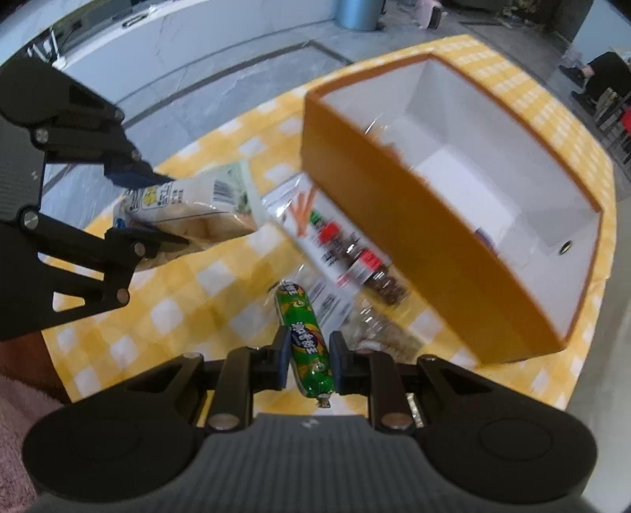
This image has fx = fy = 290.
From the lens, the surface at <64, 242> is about 8 centimeters away.
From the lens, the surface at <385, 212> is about 24 centimeters away.
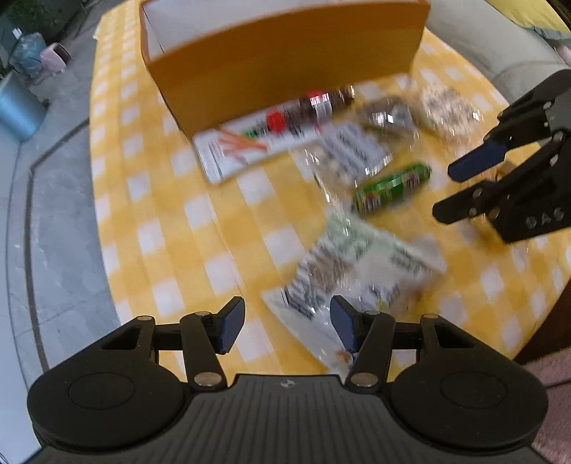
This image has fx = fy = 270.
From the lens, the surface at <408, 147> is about 24 centimeters away.
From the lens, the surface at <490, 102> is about 26 centimeters away.
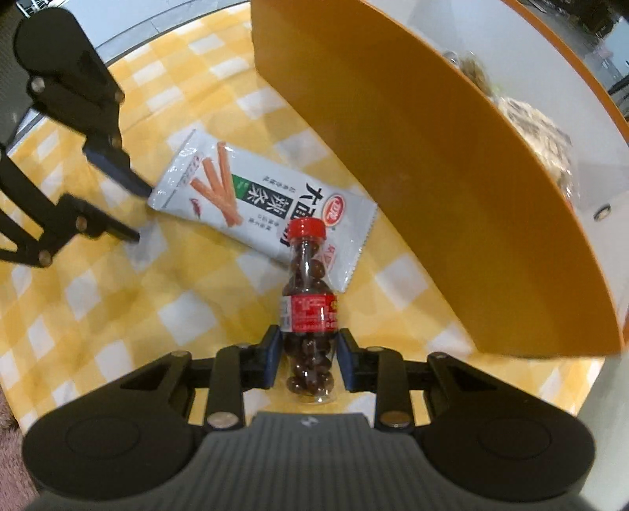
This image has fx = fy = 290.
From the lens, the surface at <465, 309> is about 16 centimeters away.
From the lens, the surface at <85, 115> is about 10 centimeters away.
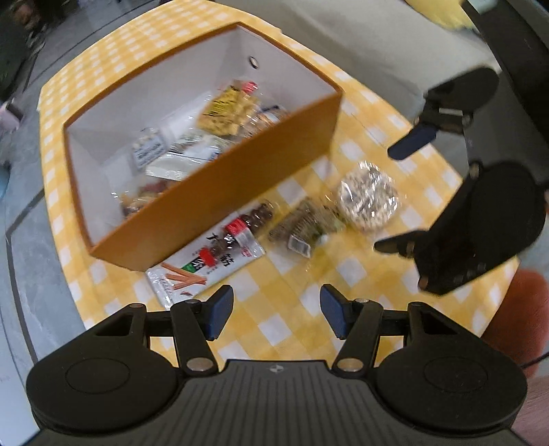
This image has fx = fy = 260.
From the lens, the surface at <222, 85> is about 36 centimeters away.
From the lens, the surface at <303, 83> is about 27 centimeters away.
